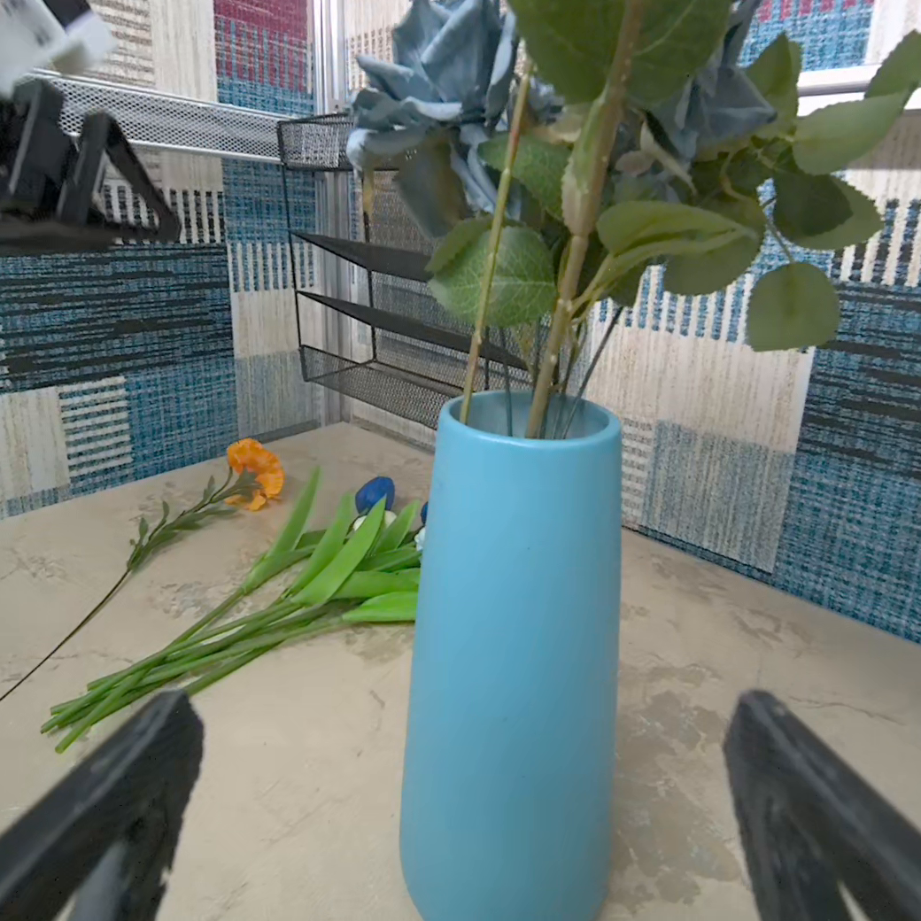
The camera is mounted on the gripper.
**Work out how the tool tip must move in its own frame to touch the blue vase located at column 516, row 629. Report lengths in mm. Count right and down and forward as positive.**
21, 81, 94

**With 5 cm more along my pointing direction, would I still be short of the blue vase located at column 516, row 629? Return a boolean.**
True

